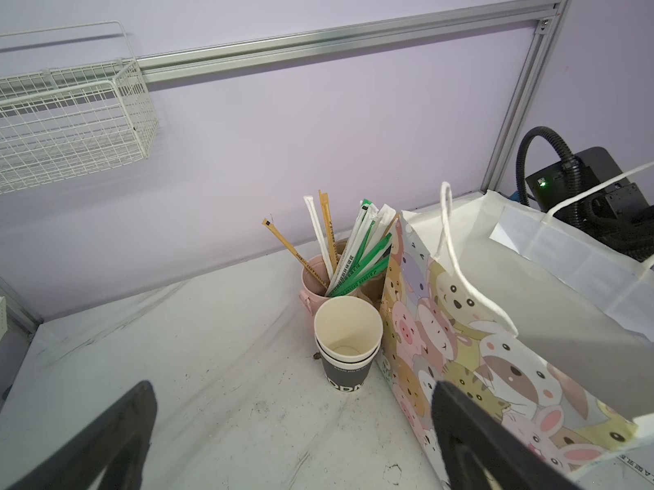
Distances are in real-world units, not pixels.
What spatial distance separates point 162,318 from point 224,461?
0.29 meters

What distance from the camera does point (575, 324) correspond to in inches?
12.07

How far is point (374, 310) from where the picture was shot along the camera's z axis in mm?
380

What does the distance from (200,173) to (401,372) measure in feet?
1.53

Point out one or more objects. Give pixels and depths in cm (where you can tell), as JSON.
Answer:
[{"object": "cartoon-printed paper bag", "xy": [485, 360], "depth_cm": 23.0}, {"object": "pink cup", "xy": [312, 280]}]

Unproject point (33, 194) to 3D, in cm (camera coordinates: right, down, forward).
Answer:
(-50.7, -8.1, 42.0)

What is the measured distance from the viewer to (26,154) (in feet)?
1.21

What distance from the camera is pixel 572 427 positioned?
0.18 meters

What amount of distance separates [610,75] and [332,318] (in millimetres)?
678

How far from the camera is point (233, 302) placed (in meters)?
0.55

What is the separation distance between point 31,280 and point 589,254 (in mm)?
868

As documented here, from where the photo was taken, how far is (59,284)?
0.52 m

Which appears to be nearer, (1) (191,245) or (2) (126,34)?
(2) (126,34)

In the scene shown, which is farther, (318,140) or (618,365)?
(318,140)

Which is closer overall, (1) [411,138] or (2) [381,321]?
(2) [381,321]

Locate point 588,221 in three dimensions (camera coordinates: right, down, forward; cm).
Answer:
(27.0, -2.4, 32.0)

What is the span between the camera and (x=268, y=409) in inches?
16.08

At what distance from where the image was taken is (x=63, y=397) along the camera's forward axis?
41.3 cm
